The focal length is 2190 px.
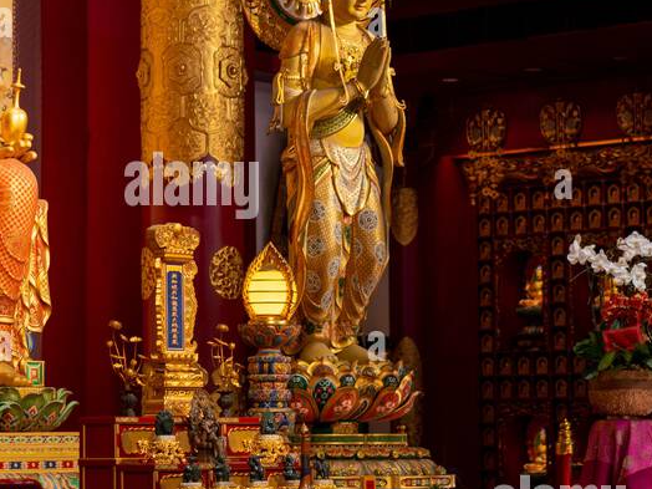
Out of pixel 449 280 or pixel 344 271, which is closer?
pixel 344 271

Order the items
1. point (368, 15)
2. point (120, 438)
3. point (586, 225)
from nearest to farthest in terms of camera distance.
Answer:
point (120, 438) < point (368, 15) < point (586, 225)

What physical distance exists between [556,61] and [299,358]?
244 centimetres

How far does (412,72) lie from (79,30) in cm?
166

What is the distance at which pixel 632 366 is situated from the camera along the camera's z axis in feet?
21.9

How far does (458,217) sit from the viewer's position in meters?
11.1

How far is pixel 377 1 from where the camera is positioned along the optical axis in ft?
28.6

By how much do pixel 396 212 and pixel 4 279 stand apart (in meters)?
3.71

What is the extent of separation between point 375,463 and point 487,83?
309 cm

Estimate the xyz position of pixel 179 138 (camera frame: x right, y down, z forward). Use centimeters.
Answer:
(-61, -44, 911)

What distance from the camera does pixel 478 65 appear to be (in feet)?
33.4

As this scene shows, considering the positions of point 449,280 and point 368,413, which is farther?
point 449,280

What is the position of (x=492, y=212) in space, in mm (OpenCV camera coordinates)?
(822, -161, 10946)

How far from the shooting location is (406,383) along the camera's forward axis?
847cm

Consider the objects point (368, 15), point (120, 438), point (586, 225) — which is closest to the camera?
point (120, 438)

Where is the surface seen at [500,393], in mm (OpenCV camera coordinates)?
(861, 737, 10894)

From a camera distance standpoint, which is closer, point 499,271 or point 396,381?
point 396,381

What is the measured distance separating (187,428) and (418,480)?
1085 mm

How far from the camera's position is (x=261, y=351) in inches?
297

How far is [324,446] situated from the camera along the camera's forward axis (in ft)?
26.3

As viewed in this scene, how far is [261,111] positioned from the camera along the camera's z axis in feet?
34.9

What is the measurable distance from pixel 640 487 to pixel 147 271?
2359mm

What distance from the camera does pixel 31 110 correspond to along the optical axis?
31.0 ft
